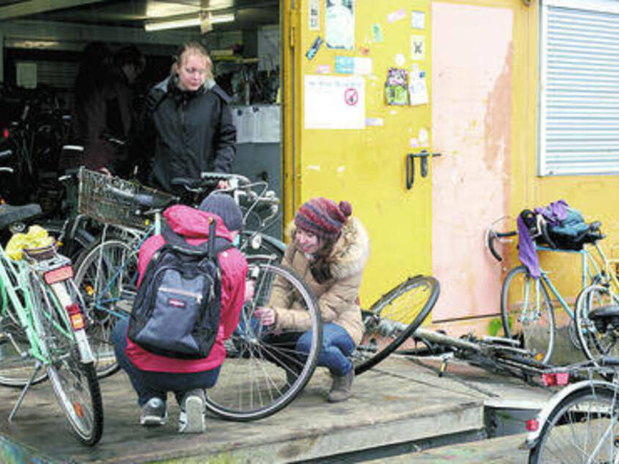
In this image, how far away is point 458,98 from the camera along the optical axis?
814 cm

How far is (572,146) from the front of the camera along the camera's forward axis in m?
8.91

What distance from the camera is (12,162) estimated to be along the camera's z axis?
34.2 feet

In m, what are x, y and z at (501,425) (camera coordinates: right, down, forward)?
(1.15, 1.16, 6.26)

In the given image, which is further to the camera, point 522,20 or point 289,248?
point 522,20

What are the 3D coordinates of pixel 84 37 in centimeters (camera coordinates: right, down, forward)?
(-257, -223, 1214)

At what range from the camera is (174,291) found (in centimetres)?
453

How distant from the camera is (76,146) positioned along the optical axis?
24.8 ft

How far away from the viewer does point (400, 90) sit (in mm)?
7755

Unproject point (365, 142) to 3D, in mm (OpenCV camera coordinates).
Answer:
(404, -651, 7630)

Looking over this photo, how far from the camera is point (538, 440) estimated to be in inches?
174

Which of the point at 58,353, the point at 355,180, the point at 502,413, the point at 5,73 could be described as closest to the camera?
the point at 58,353

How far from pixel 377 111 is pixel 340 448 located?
3.16 metres

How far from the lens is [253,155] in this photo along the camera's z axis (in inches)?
313

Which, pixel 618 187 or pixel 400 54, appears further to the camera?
pixel 618 187

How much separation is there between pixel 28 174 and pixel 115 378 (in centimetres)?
445

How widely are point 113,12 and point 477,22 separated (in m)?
4.61

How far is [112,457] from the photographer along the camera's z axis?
15.1 ft

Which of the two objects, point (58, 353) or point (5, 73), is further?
point (5, 73)

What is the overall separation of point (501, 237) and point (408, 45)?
177cm

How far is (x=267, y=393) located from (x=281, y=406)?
0.47 meters

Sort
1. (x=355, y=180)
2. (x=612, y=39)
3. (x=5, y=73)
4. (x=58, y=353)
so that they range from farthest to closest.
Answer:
(x=5, y=73) > (x=612, y=39) > (x=355, y=180) > (x=58, y=353)

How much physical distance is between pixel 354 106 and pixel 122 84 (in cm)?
198
